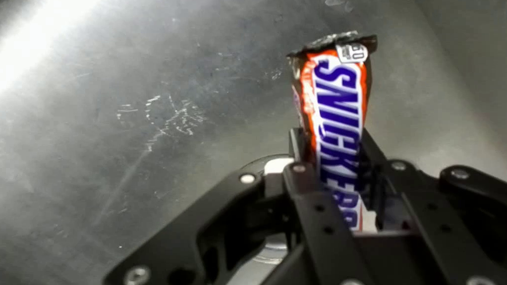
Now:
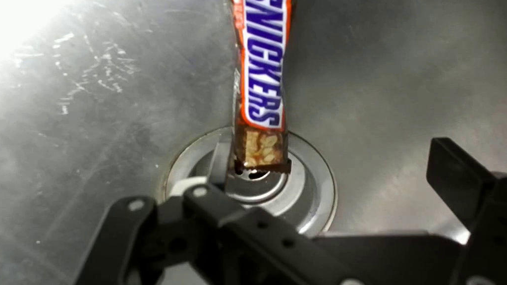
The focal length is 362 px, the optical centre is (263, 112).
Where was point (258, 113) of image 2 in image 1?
hidden
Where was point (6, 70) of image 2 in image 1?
[109, 122]
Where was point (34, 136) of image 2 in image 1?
[125, 168]
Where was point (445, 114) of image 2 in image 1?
[430, 144]
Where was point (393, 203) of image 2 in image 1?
hidden
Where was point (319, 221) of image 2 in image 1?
hidden
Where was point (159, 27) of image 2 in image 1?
[223, 89]
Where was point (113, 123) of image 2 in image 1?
[185, 156]
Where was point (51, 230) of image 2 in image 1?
[131, 237]
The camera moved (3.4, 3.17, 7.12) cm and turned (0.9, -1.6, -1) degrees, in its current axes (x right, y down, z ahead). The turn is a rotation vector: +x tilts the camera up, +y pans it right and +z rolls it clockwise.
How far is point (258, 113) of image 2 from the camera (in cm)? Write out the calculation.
Match in image 1: hidden, so can't triangulate
Depth by eye ≈ 18.8 cm
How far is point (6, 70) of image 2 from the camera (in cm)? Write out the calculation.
Match in image 1: (109, 122)
Lens distortion: small
Corrected for the turn = (109, 122) rotated by (-0.9, 1.6, 1) degrees = (121, 125)
Parallax in x = 121 − 6 = 115 px
Pixels from centre = 121 − 263 = -142 px
Depth = (focal length × move right − pixels from centre × move ahead) ÷ parallax = (362 × 3.4 − (-142) × 7.12) ÷ 115 = (1230.8 − (-1011.04)) ÷ 115 = 2241.84 ÷ 115 = 19.5 cm
